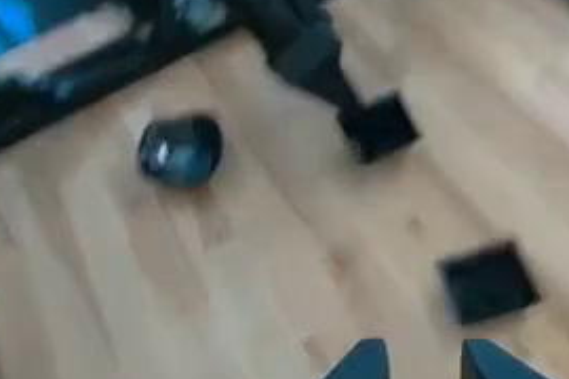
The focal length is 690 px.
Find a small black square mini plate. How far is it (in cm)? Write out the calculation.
Location: (487, 281)
Edge pixels: (450, 295), (526, 271)
Apparent size = √((526 − 450)² + (295 − 271)²) = 80 px
Actual size ≈ 5.8 cm
Depth = focal length × actual size ÷ apparent size = 690 × 5.8 ÷ 80 = 50.0 cm
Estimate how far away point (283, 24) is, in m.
0.55
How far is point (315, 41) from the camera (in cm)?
51.4
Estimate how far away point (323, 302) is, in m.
0.54
